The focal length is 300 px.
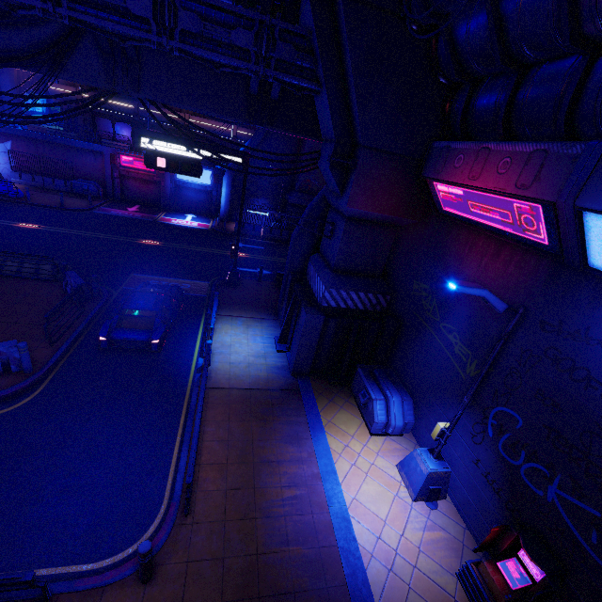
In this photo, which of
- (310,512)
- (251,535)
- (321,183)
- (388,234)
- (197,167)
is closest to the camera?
(251,535)

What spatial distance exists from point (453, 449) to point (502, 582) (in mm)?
2914

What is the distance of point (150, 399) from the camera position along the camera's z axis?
966 centimetres

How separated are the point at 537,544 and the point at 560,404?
270 cm

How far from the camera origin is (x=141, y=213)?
28.3 meters

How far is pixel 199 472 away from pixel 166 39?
11122 mm

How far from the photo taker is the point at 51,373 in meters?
9.75

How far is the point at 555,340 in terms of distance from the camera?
624 cm

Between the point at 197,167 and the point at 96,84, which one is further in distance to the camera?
the point at 197,167

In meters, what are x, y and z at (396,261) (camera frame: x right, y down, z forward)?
(3.93, -1.61, 12.40)

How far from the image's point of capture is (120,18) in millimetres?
7617

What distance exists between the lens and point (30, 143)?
27188 mm

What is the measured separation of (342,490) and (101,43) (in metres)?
15.8

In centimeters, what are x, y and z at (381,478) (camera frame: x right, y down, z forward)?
(230, 508, 862)

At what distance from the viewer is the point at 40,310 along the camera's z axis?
12172mm

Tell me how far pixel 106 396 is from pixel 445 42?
1345 centimetres

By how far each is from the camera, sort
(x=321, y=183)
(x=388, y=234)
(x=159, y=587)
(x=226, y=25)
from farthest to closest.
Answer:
(x=321, y=183) > (x=388, y=234) > (x=226, y=25) > (x=159, y=587)

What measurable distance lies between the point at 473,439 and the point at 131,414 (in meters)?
9.71

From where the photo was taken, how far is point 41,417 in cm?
838

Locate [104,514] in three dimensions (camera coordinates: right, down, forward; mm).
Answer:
(-4337, 4732, 6656)

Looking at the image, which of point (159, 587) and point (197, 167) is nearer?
point (159, 587)

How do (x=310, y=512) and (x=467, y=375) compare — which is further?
(x=467, y=375)

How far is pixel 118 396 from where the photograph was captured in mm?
9500
